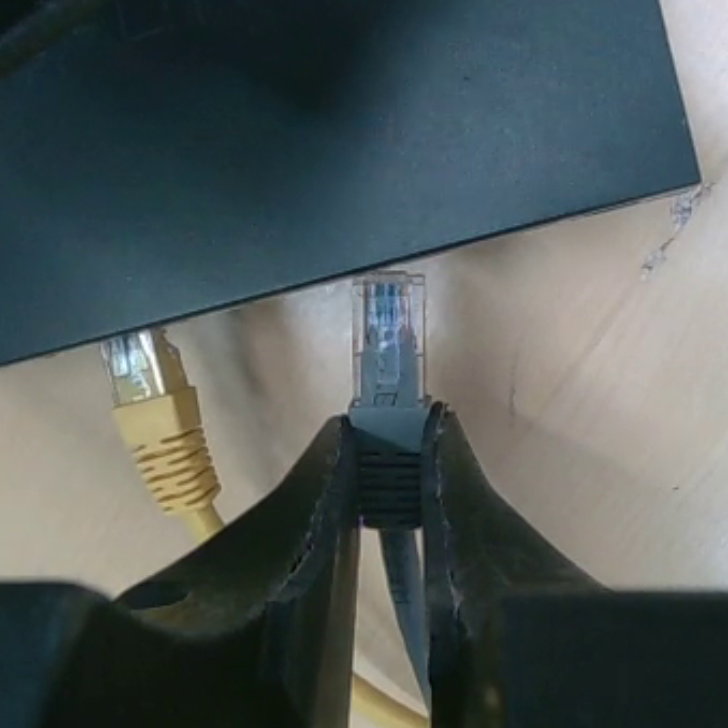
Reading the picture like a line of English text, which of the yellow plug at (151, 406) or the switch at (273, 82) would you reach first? The yellow plug.
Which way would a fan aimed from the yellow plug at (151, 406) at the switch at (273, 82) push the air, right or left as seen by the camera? Right.
